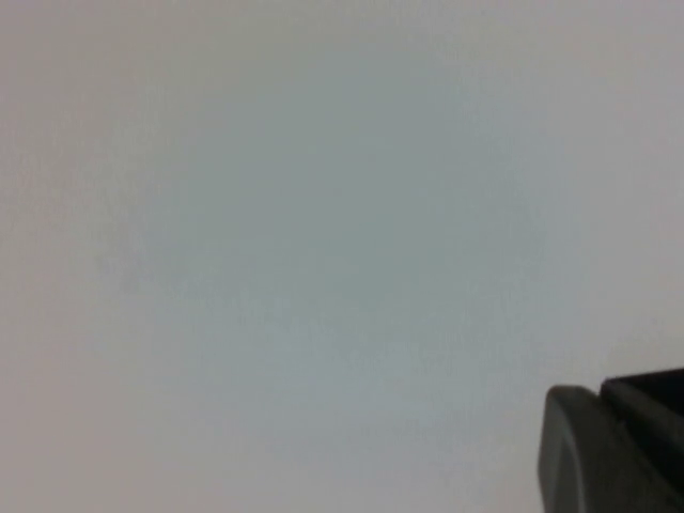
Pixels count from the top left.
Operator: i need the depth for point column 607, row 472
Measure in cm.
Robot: 7.9cm.
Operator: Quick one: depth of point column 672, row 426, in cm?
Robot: I'd estimate 9.3cm.
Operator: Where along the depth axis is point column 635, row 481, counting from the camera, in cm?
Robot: Estimated at 7.7cm.
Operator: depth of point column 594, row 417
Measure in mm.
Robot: Depth: 95mm.
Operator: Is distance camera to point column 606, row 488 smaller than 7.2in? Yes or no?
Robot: Yes
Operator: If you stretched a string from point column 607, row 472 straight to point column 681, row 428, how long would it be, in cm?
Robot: About 2.2cm.
